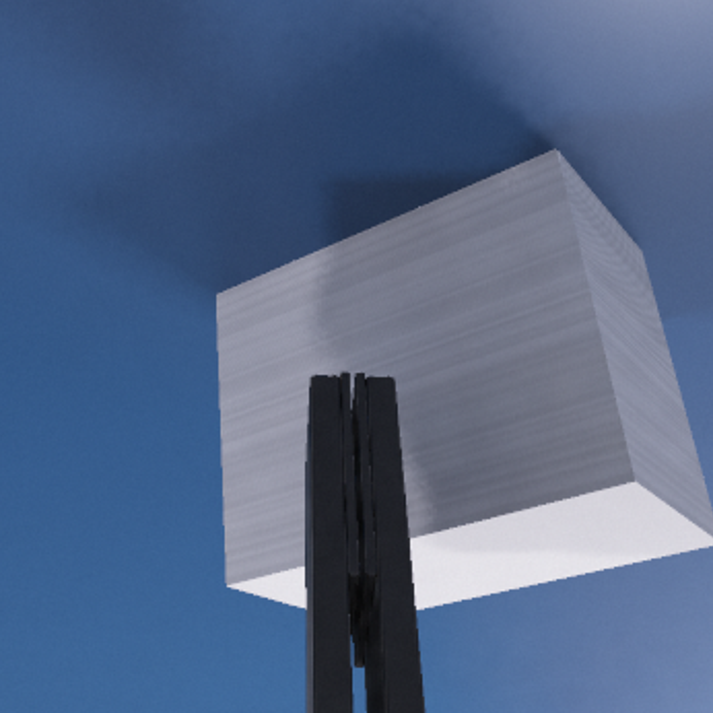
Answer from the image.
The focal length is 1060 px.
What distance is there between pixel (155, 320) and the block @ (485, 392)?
0.073m.
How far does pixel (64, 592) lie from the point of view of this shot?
0.366m.
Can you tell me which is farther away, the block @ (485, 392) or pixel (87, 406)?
Pixel (87, 406).
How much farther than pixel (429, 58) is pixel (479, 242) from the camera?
0.023m.
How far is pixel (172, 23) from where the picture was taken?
0.131m.
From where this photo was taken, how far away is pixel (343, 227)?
0.177m.
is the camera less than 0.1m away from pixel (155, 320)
No.
